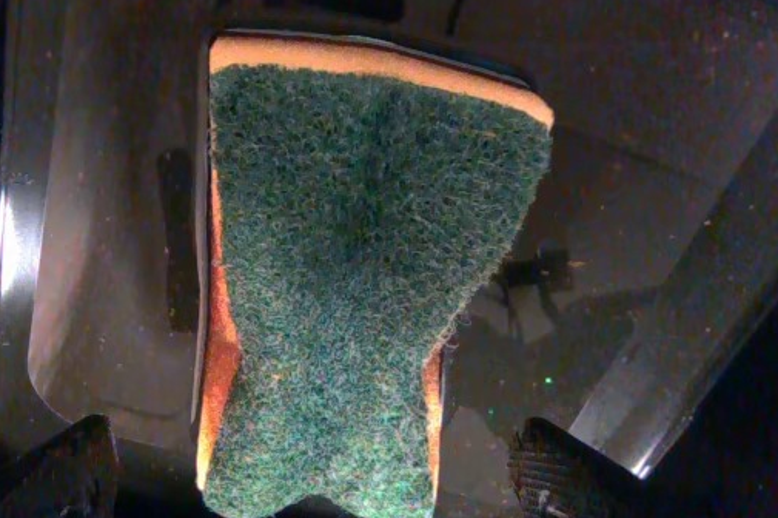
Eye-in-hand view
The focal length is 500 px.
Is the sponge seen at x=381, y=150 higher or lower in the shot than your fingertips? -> higher
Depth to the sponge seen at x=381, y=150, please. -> 8.6 cm
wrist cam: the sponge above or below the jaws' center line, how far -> up by 5.2 cm
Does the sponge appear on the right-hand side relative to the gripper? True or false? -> true
